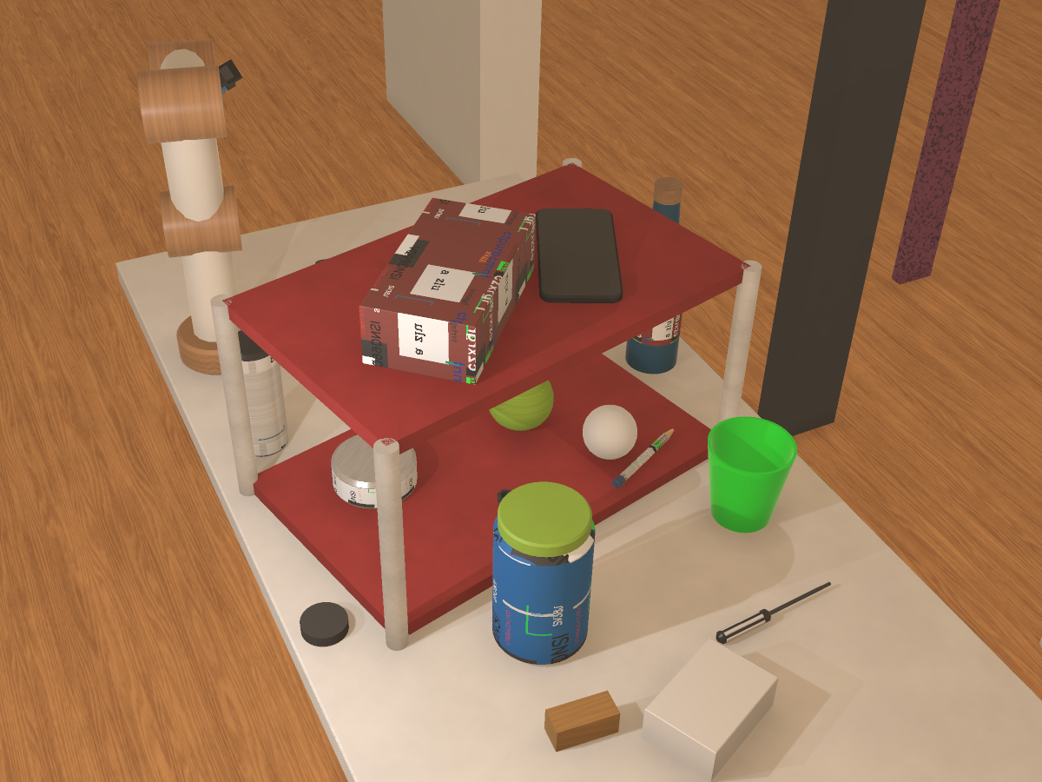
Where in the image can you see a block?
(582, 720)

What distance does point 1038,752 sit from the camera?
110.4 cm

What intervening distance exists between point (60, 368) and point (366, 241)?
4.851 ft

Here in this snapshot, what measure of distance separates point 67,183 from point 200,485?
1347 millimetres

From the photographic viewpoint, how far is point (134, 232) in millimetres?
3394

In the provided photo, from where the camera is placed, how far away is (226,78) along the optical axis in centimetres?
178.4

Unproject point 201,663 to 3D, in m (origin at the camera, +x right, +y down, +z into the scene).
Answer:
(-0.557, 0.476, 2.285)

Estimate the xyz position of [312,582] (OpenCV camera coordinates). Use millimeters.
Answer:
(-198, 182, 1240)

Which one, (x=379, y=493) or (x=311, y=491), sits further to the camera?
(x=311, y=491)

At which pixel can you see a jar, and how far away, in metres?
(542, 573), 1.088 metres

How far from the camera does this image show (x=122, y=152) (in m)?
3.730

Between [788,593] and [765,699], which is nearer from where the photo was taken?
[765,699]

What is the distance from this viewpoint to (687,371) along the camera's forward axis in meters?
1.512

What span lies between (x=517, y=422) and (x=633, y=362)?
0.207m

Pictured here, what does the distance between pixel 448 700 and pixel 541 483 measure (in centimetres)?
20.5

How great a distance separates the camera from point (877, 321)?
3.147 metres

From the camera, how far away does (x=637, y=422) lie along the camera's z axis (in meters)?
1.413

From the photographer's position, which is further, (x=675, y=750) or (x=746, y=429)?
(x=746, y=429)

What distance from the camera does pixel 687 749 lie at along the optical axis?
107.3cm
